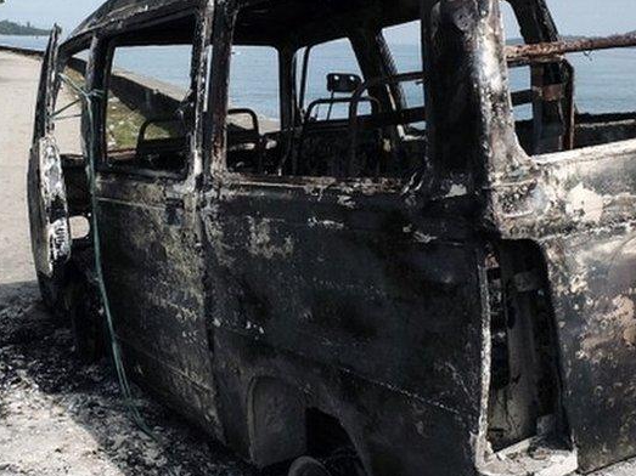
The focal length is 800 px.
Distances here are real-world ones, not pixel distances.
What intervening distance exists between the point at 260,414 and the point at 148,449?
2.72ft

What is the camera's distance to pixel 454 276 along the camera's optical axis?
1821 millimetres

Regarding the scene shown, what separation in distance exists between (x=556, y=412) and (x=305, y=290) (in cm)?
73

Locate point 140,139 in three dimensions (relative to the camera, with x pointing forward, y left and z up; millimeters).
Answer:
(3816, 859, 480)

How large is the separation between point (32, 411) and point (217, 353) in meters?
1.32

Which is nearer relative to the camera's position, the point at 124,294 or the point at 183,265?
the point at 183,265

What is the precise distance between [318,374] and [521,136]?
1790 mm

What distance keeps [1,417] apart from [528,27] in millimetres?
2916

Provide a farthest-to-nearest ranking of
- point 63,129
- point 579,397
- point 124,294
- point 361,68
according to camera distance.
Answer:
point 63,129, point 361,68, point 124,294, point 579,397

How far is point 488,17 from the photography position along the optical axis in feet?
5.95

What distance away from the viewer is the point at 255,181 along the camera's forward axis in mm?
2454

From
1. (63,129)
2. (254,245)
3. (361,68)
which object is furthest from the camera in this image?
(63,129)

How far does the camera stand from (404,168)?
4.01 m

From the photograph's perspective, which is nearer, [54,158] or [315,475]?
[315,475]

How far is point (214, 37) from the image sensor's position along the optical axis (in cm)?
263

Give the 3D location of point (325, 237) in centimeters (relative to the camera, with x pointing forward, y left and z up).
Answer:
(217, -2, 0)

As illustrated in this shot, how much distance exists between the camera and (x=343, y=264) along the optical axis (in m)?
2.12

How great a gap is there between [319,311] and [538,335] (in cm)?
61

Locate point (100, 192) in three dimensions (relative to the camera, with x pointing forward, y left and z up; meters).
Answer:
(3.49, 0.97, 0.20)

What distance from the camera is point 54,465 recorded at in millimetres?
3081

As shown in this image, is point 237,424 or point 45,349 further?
point 45,349

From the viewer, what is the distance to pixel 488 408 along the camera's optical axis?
1851 mm

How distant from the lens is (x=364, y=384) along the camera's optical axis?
212 centimetres
